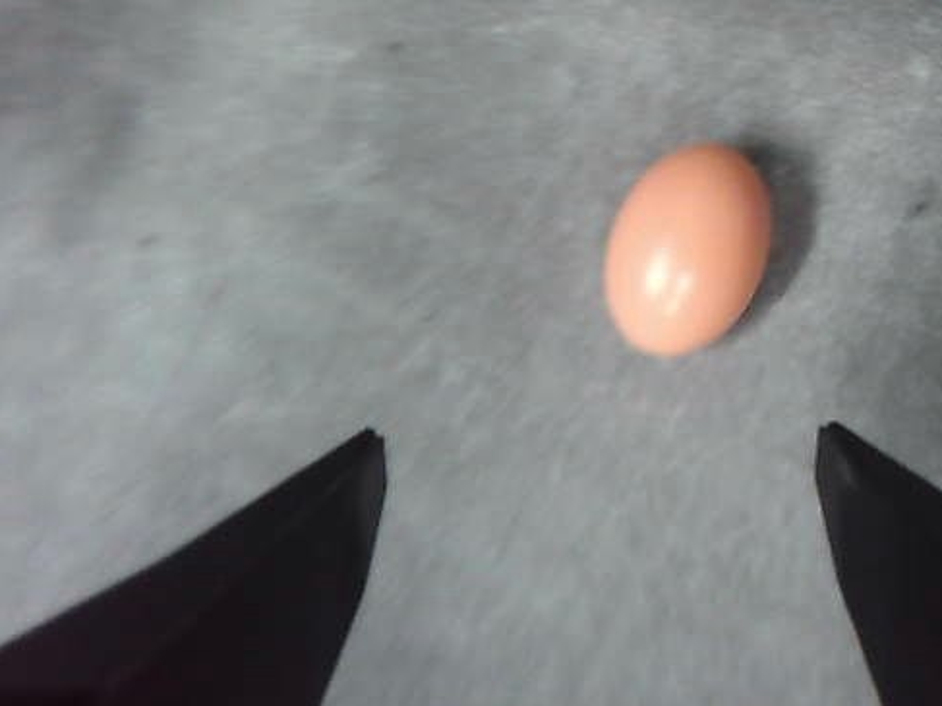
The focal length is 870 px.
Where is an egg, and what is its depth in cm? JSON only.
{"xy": [693, 223], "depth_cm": 22.7}
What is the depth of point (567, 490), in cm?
25.8
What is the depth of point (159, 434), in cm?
31.3
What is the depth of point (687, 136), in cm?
27.4
